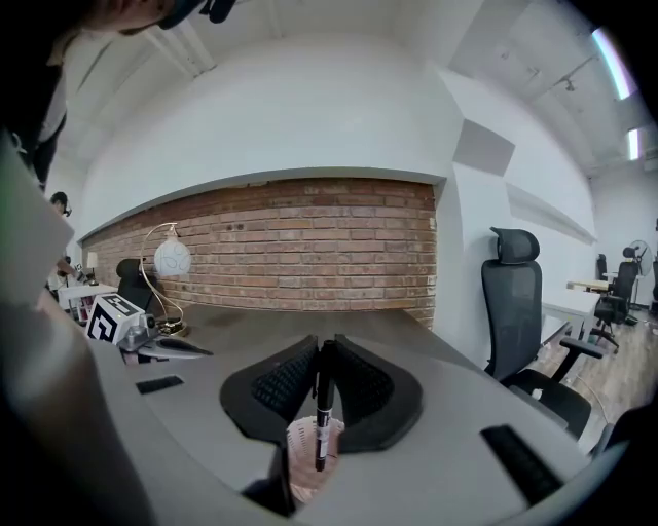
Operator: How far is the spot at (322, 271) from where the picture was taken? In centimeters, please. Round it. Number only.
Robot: 77
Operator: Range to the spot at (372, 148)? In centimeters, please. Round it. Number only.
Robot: 63
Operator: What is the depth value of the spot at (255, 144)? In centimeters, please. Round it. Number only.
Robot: 64
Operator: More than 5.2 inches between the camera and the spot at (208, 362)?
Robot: Yep
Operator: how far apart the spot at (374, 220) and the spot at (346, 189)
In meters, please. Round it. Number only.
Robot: 0.22
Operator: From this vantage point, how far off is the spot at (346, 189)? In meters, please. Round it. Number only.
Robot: 0.77
